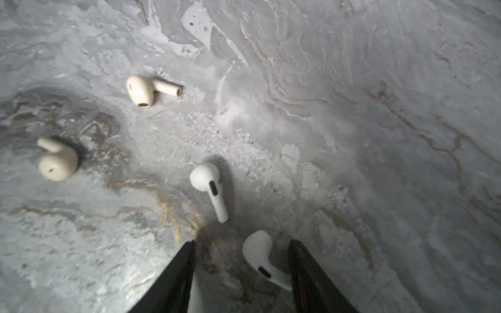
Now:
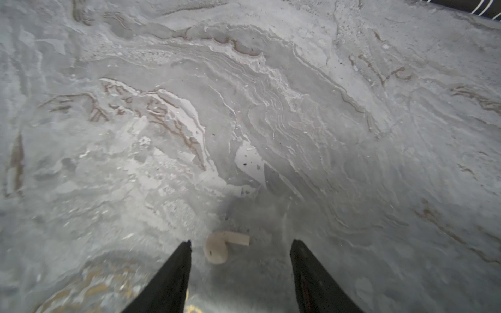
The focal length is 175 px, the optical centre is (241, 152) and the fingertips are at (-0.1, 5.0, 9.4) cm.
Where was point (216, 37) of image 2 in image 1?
out of view
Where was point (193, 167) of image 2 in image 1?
[136, 20]
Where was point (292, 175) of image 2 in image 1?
[240, 41]
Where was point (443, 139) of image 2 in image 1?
[426, 24]
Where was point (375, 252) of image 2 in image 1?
[312, 123]
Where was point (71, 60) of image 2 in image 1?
out of view
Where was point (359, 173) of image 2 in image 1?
[315, 47]
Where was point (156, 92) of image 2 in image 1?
out of view
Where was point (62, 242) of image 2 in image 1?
out of view
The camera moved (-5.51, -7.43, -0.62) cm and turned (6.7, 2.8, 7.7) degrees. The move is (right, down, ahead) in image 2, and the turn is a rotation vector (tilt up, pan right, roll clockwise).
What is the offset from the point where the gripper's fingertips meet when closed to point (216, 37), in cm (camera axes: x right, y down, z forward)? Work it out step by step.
In image 1: out of view, so can't triangulate
Depth ~ 17.5 cm
Right of the camera ~ -2.5 cm
Down from the camera ~ -10.8 cm
From the fingertips = (right, down, depth) - fingertips = (-2.5, -10.8, 17.5) - (-0.1, 5.0, 9.4) = (-2.4, -15.8, 8.1) cm
Between the fingers? no
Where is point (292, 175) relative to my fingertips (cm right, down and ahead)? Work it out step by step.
In image 1: (240, 41)
Lens distortion: small
With the camera's turn undone = (240, 41) rotated by (-6.7, -2.8, -7.7) degrees = (219, 69)
Parallax in y = 69 - 175 = -106 px
Pixels from centre = 69 - 152 = -83 px
Depth = (focal length * move down - pixels from centre * move ahead) / parallax = (175 * (-7.43) - (-83) * (-0.62)) / (-106) = (-1300.25 - 51.46) / (-106) = -1351.71 / (-106) = 12.8 cm
Right of the camera = (x - centre x) * depth / focal length = (292 - 241) * 12.8 / 175 = 3.7 cm
Down from the camera = (y - centre y) * depth / focal length = (175 - 152) * 12.8 / 175 = 1.7 cm
From the fingertips = (right, down, depth) - fingertips = (3.7, 1.7, 12.8) - (-0.1, 5.0, 9.4) = (3.8, -3.3, 3.4) cm
Between the fingers? no
